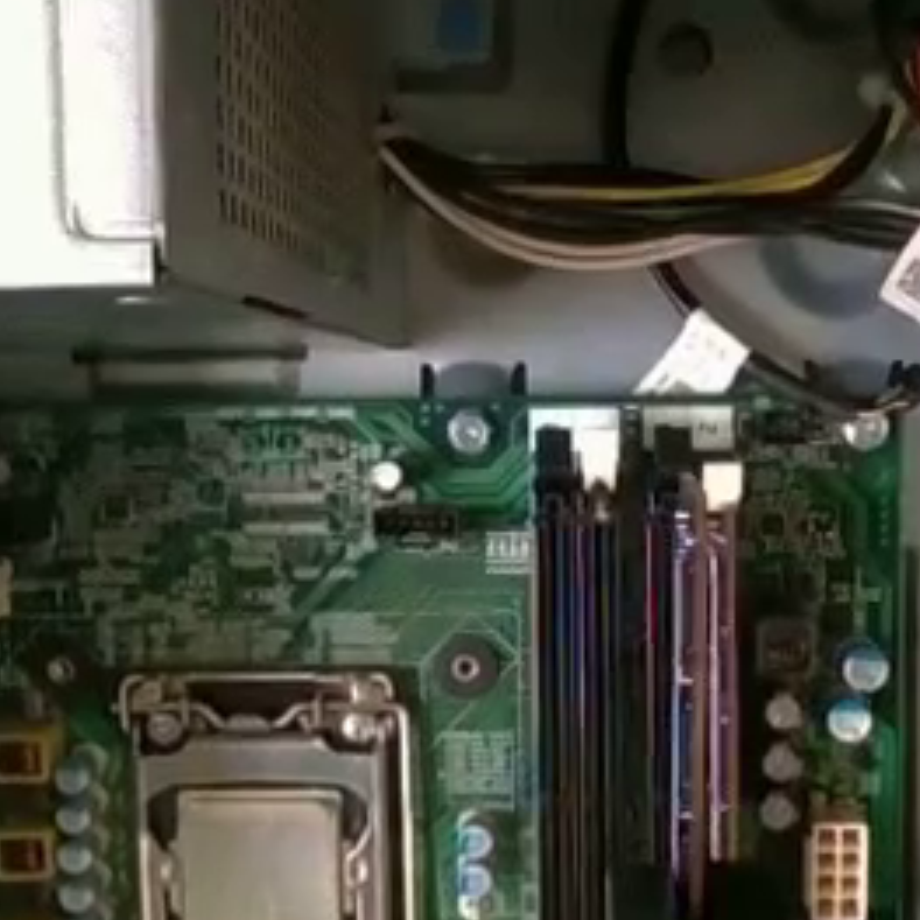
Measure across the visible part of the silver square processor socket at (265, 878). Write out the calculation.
Physical size ≈ 3.1 cm
Endpoints: (176, 878), (344, 878)
Size in pixels = 344 - 176 = 168 px
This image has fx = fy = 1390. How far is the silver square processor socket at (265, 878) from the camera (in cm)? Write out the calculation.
Distance = focal length * physical size / size in pixels = 1390 * 3.1 / 168 = 25.6 cm
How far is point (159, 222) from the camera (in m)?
0.11
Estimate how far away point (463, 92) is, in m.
0.26
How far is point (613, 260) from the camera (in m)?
0.25
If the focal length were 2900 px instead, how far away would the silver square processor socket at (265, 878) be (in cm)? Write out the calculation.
Distance = focal length * physical size / size in pixels = 2900 * 3.1 / 168 = 53.5 cm
